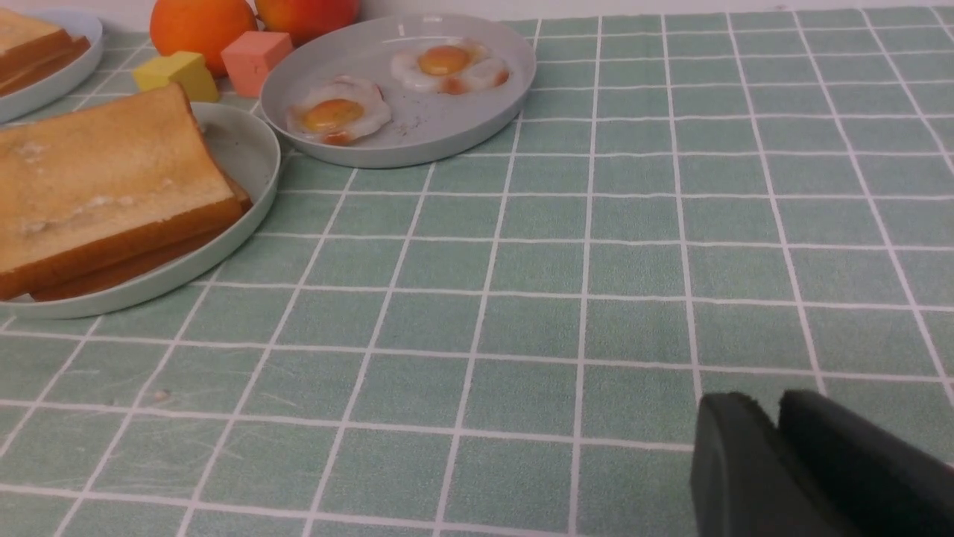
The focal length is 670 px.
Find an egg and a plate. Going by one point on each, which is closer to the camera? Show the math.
Egg: pixel (455, 68), depth ≈ 48.3 cm
Plate: pixel (442, 124), depth ≈ 43.9 cm
Depths: 43.9 < 48.3
Closer: plate
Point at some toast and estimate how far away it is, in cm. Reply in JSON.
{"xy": [114, 185], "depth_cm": 35.1}
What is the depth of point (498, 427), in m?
0.27
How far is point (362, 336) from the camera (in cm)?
31.5
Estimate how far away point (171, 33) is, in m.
0.49
